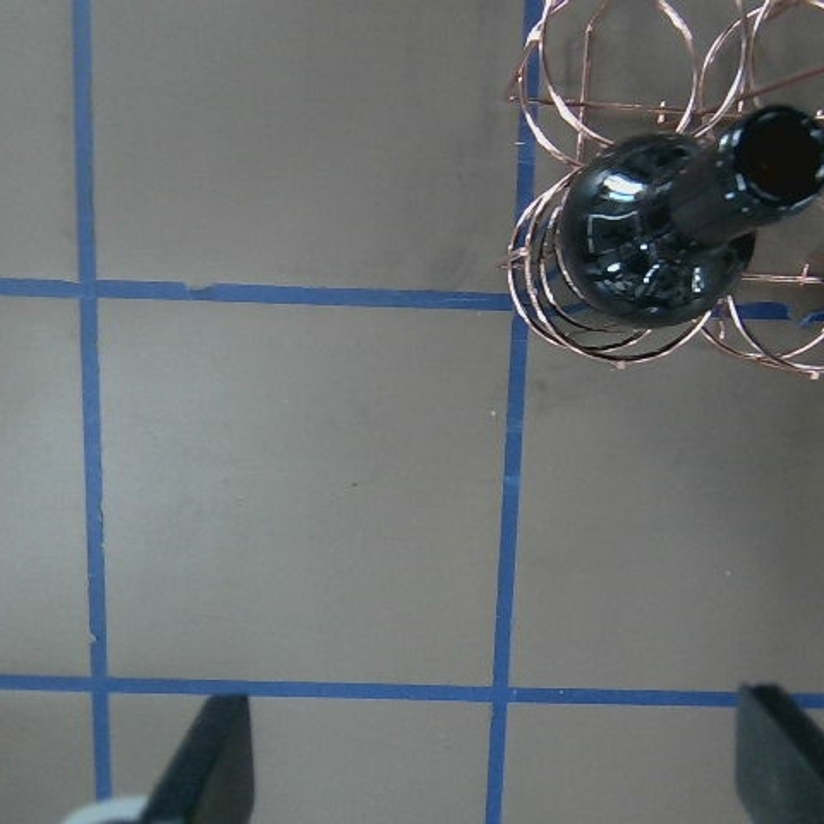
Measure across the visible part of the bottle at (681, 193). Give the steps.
Physical size: about 6.1 cm
Edge pixels: (625, 143), (751, 256)
Apparent size = sqrt((751 - 625)^2 + (256 - 143)^2) = 169 px
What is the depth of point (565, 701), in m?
0.489
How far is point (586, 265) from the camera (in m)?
0.289
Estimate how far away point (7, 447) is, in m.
0.459
